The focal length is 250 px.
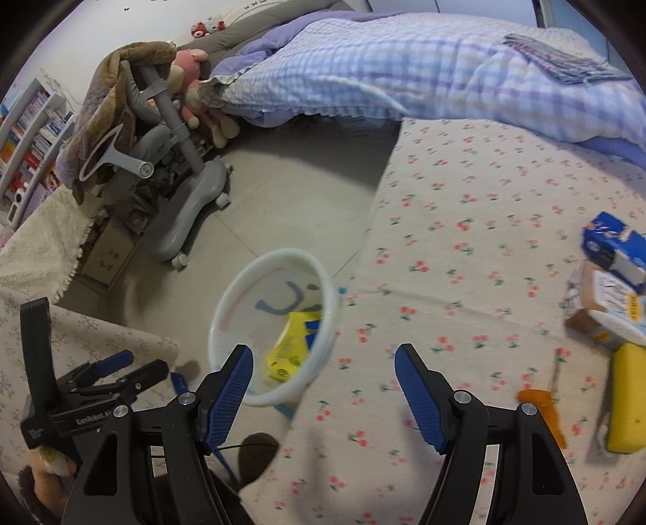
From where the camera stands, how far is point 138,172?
62.9cm

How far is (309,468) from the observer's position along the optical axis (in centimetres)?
17.4

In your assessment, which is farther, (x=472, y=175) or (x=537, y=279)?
(x=472, y=175)

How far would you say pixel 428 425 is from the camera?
7.2 centimetres

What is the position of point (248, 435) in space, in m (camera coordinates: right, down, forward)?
(-0.177, 0.350, 0.482)

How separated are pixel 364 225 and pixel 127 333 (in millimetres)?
688

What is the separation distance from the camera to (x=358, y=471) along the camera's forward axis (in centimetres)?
15.6

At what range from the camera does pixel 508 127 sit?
24.2 cm

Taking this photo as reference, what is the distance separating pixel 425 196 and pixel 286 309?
0.264 meters

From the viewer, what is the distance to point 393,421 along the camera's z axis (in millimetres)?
167

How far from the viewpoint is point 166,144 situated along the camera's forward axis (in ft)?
2.571

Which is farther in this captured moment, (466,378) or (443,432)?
(466,378)

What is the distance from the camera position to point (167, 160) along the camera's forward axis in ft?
4.158

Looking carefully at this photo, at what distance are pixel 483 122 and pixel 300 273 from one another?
0.368 meters

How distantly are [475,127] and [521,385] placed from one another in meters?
0.341

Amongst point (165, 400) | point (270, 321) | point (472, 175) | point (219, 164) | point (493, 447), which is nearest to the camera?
point (493, 447)

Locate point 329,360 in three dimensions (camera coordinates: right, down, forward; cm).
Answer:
(0.4, 6.8, 21.8)
